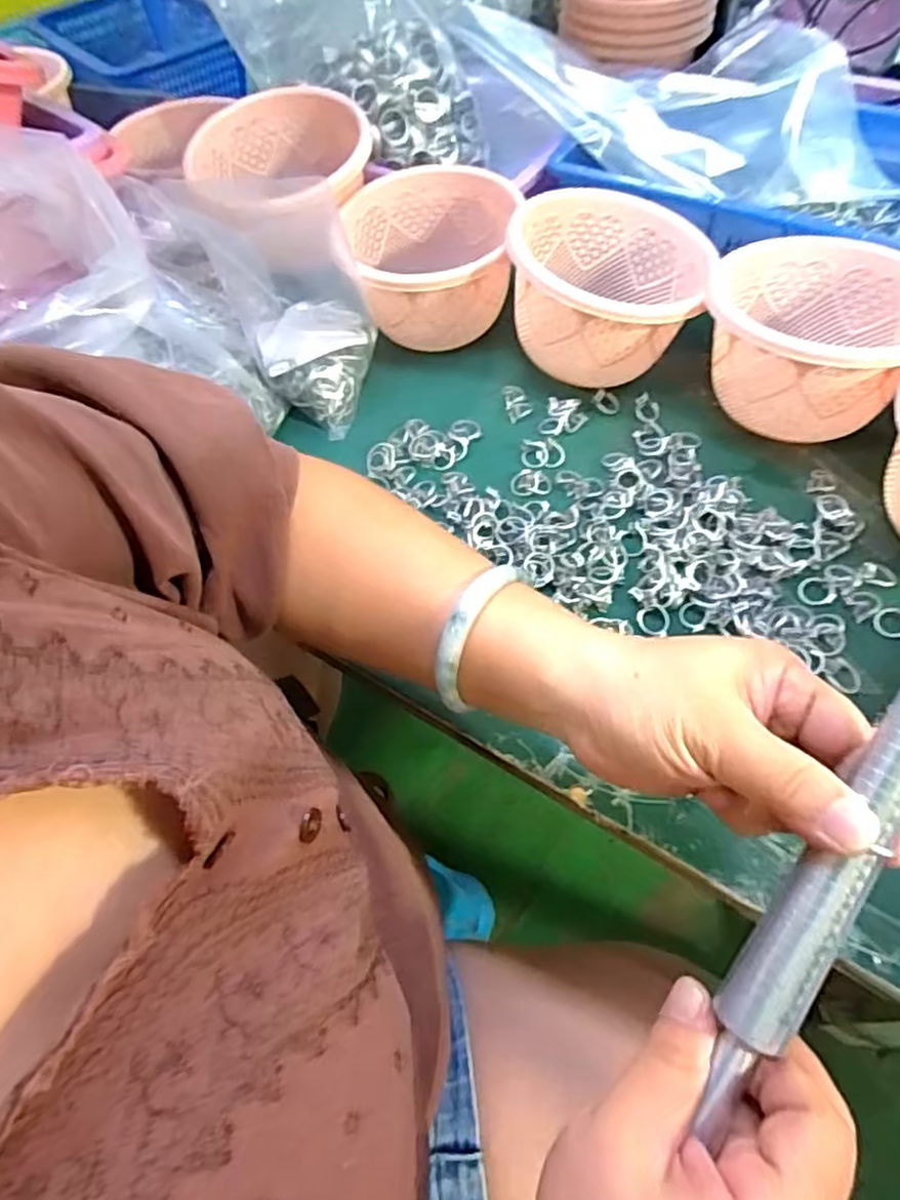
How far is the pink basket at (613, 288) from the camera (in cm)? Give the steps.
Edge pixels: (510, 259), (719, 259)
Physical size ≈ 15.5 cm
Size in pixels = 719 − 510 = 209 px
Focal length ≈ 670 px
Distance = focal length × physical size ÷ size in pixels = 670 × 15.5 ÷ 209 = 49.7 cm
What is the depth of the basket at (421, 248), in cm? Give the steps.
Edge pixels: (431, 166), (431, 353)
Physical size ≈ 15.2 cm
Size in pixels = 353 − 166 = 187 px
Distance = focal length × physical size ÷ size in pixels = 670 × 15.2 ÷ 187 = 54.5 cm
